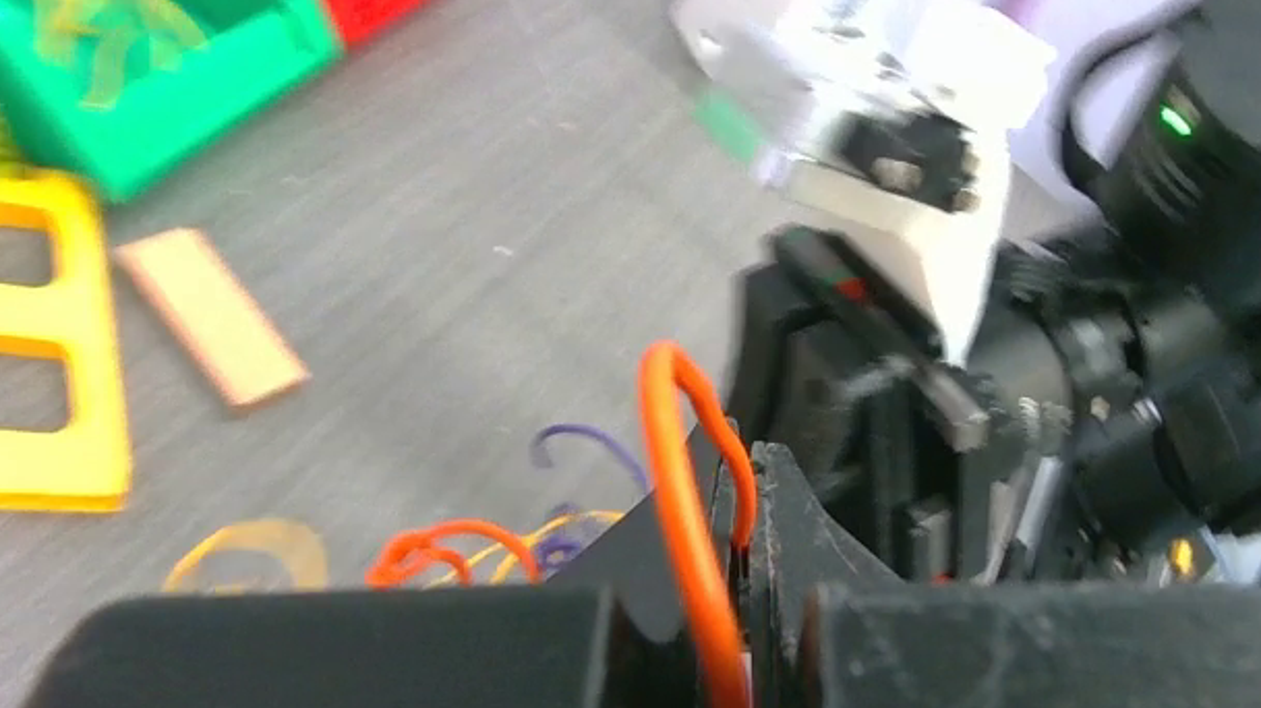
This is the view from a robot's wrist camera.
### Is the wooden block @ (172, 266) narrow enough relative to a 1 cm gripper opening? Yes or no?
no

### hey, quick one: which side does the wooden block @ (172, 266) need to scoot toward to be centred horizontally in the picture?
right

